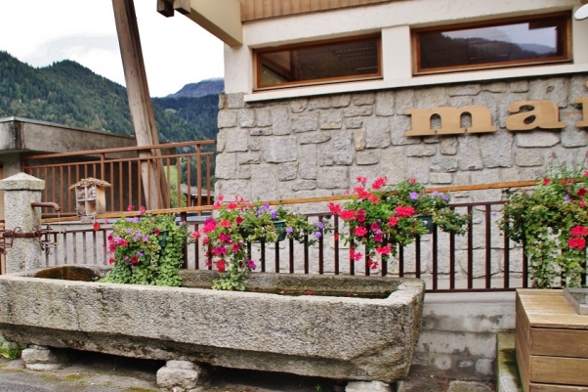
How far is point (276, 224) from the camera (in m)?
4.371
